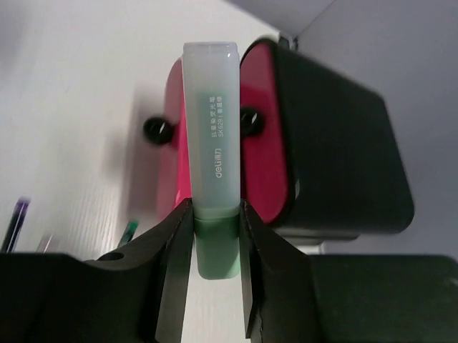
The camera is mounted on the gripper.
Q: The green pen near (210, 63): how wide?
A: 2 centimetres.
Q: What depth does the camera see the green pen near (210, 63) at?
A: 11 centimetres.
Q: What's the physical length of the green pen near (210, 63)?
A: 11 centimetres.
